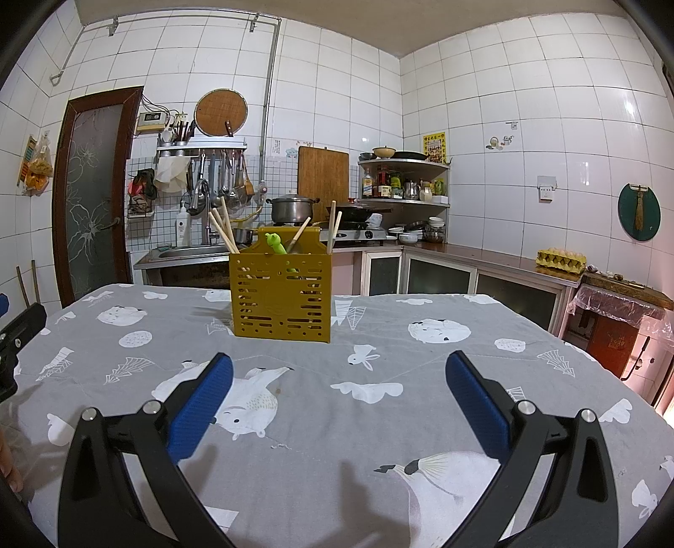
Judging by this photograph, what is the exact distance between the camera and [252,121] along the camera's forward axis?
1482 mm

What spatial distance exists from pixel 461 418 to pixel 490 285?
3.844 ft

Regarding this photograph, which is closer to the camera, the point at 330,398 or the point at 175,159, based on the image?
the point at 330,398

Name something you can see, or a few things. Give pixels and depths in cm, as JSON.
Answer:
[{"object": "yellow utensil holder", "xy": [280, 291], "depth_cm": 36.3}, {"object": "desk", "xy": [379, 422], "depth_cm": 21.4}]

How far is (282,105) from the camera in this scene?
5.096 ft

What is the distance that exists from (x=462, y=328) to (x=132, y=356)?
1.734 ft

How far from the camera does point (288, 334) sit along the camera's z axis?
376 mm

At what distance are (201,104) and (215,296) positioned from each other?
151.1 cm

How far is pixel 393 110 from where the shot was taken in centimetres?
206.9

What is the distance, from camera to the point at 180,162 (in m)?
1.201

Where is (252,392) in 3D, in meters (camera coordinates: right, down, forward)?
(-0.091, 0.124, 0.248)

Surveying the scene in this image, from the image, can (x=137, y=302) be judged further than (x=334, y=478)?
Yes

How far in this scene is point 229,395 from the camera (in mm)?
236

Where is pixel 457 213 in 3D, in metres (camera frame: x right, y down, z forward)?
(0.941, -0.500, 1.847)

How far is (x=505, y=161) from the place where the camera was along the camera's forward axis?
1.414m

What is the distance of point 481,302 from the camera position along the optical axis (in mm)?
538

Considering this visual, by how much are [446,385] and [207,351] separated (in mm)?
314

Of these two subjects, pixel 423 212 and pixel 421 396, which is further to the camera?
pixel 423 212
